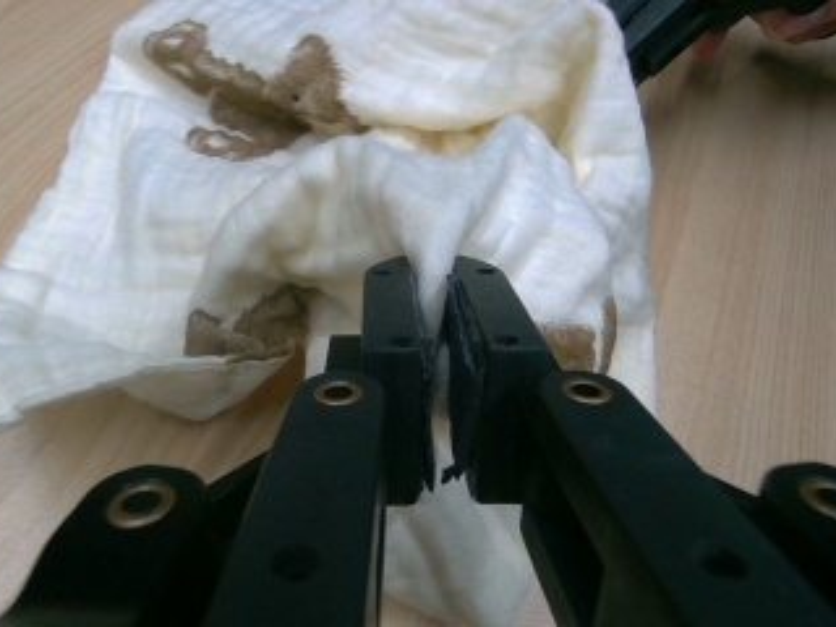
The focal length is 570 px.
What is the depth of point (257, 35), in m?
0.168
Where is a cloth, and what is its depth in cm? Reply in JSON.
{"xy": [178, 259], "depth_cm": 14.1}
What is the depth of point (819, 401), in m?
0.174
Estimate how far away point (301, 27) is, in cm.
16.9
